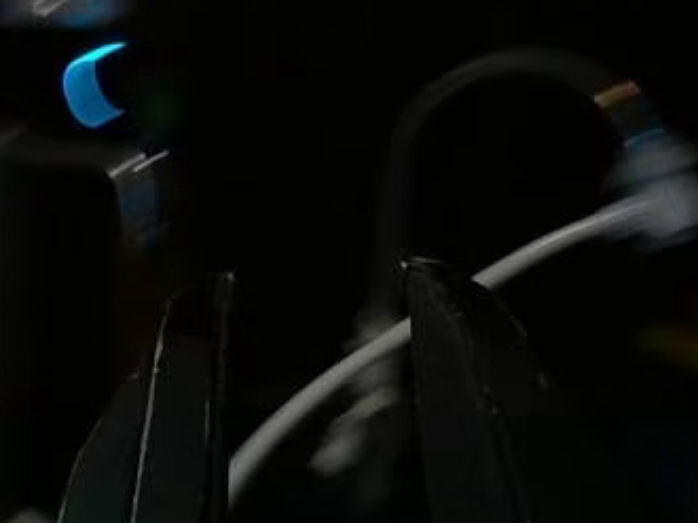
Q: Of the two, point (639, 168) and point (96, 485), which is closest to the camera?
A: Point (96, 485).
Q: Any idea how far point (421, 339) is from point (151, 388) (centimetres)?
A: 3.6 cm.
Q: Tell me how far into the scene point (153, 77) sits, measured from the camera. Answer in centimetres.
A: 56.7 cm.
